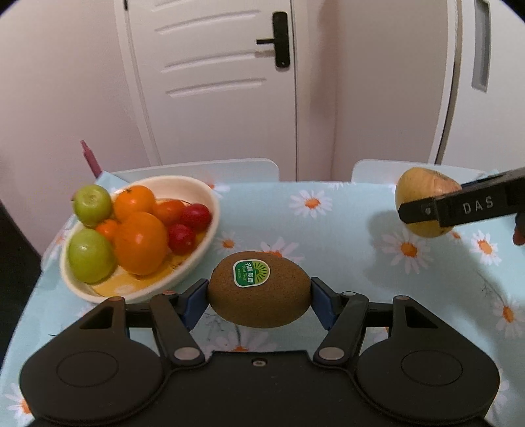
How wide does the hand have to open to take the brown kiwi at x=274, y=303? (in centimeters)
5.8
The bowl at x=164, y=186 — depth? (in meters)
0.314
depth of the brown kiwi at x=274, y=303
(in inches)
4.9
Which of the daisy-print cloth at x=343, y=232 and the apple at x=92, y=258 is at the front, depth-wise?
apple
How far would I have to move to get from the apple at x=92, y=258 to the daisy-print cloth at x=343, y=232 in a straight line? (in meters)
0.267
